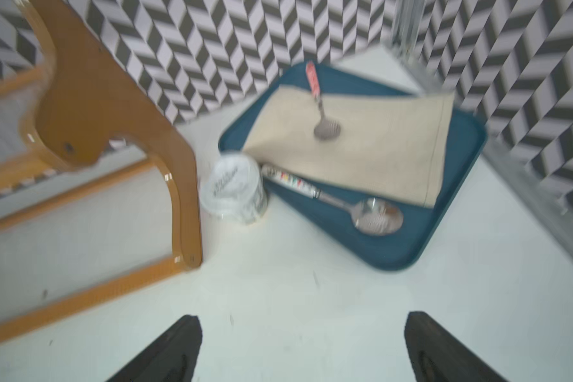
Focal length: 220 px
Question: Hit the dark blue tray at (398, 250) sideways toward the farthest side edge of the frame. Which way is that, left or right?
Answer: left

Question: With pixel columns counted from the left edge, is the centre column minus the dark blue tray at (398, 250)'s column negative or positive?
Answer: negative

